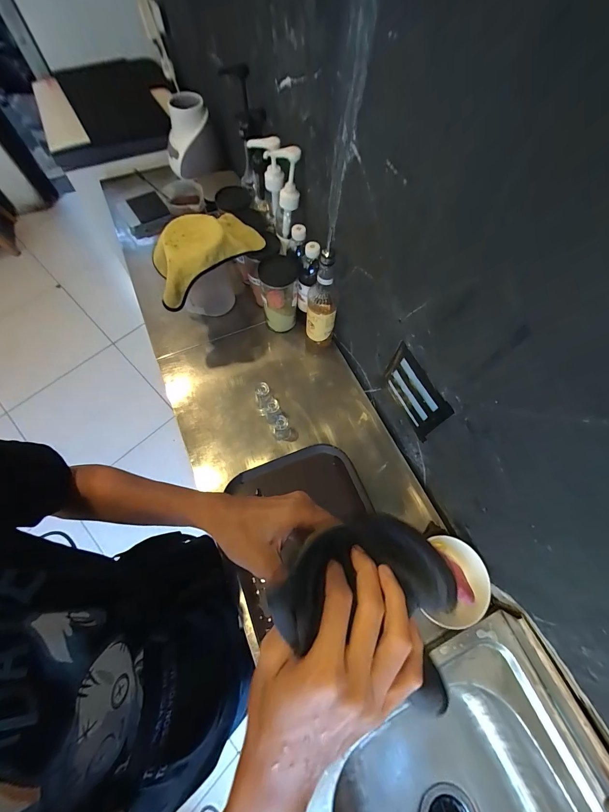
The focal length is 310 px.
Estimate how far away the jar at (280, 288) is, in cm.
80.0
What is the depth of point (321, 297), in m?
0.701
